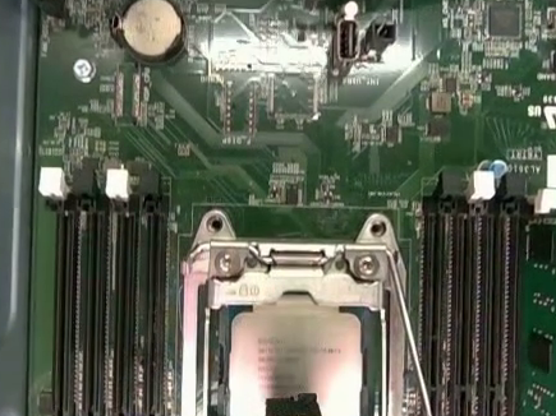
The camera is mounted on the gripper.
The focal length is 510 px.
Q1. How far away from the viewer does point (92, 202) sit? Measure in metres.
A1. Roughly 0.158 m.

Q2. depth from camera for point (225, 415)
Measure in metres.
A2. About 0.166 m from the camera.

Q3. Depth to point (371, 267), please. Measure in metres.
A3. Roughly 0.169 m from the viewpoint.

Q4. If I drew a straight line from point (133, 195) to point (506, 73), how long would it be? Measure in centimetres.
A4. 13.5 cm

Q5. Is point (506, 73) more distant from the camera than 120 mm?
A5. Yes

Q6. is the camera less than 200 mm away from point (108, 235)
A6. Yes

